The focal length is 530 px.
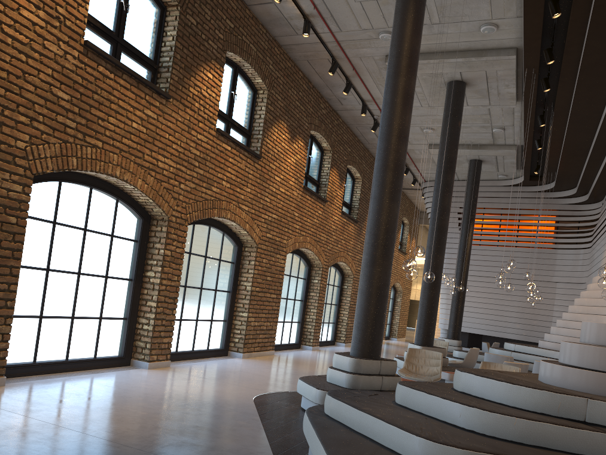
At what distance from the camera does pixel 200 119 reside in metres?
8.35

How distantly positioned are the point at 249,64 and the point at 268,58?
737mm

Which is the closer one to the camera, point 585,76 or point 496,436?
point 496,436

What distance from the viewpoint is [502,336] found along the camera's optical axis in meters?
17.3

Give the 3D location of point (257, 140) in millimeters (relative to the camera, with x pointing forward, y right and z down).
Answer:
(10273, -868, -1630)

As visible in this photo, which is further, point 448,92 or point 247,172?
point 448,92

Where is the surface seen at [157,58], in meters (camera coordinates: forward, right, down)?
(7.75, -2.07, -2.38)

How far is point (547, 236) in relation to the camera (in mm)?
17065

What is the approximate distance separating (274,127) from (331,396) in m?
7.35

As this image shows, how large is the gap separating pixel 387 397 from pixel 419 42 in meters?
4.39

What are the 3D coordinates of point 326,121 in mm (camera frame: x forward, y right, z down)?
(13302, 584, -2579)

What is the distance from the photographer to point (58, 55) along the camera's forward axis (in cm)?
588

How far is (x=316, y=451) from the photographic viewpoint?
351 cm

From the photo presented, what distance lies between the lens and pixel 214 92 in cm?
870

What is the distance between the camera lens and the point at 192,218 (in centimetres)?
831

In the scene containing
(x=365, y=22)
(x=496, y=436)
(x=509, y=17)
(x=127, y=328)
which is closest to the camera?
(x=496, y=436)

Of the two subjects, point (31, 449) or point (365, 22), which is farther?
point (365, 22)

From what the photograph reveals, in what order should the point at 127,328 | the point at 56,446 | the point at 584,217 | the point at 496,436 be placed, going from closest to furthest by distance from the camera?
the point at 496,436 < the point at 56,446 < the point at 127,328 < the point at 584,217

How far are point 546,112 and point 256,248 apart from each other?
7134 mm

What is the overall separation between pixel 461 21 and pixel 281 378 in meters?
6.10

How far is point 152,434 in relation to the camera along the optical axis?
4.30m

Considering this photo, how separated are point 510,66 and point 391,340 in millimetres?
14700

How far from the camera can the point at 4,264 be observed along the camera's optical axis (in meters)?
5.33
